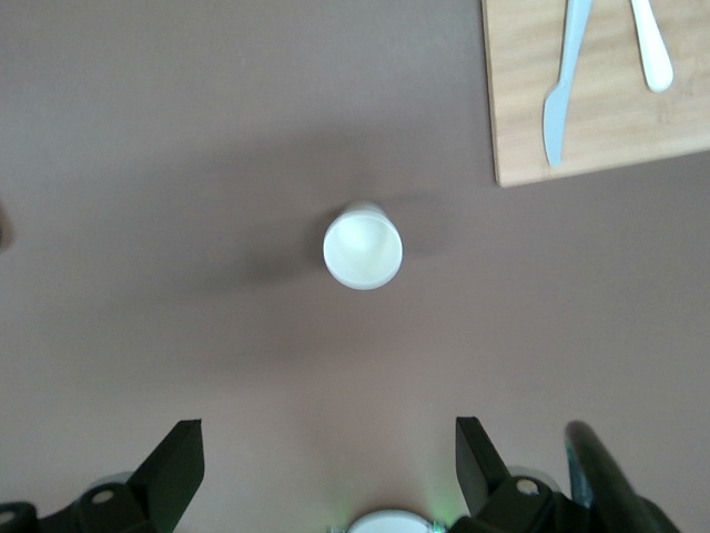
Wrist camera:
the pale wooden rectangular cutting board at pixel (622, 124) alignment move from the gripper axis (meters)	0.28 to the right, then 0.17 up
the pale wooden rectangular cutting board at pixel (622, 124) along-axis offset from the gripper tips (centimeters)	29
